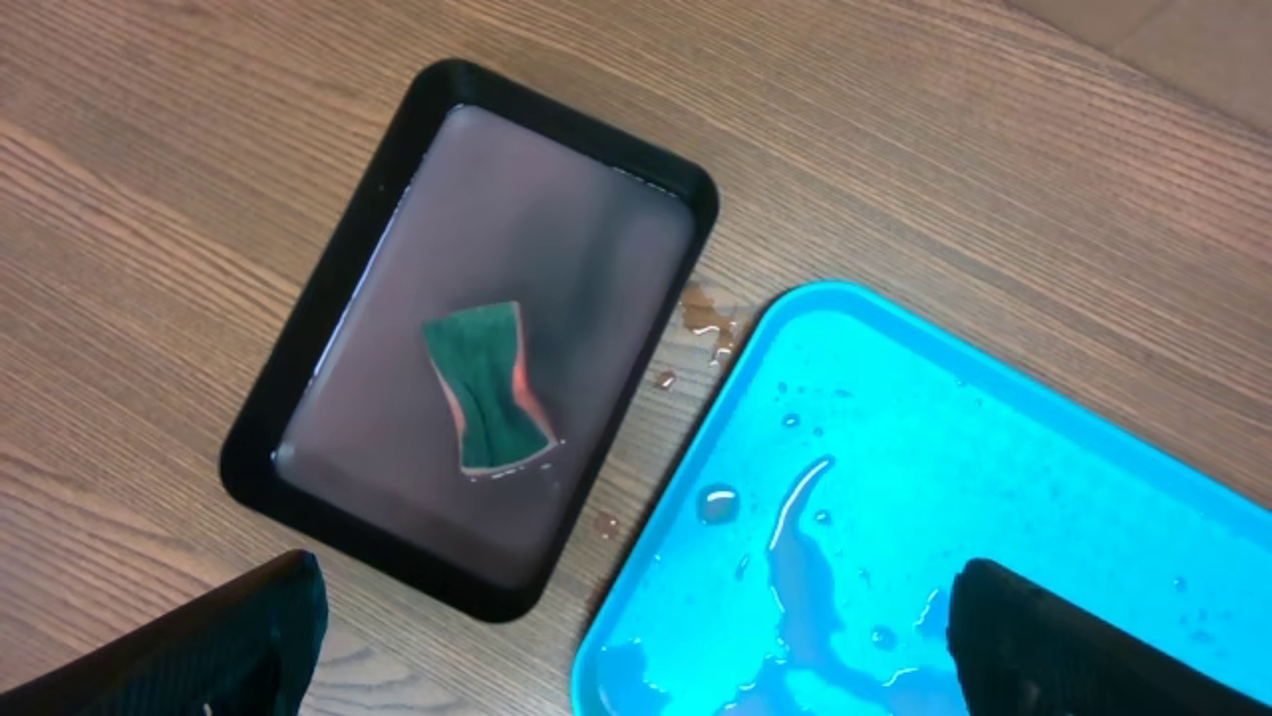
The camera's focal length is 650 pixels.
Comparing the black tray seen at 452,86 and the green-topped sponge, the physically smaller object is the green-topped sponge.
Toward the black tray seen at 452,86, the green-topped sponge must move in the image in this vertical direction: up.
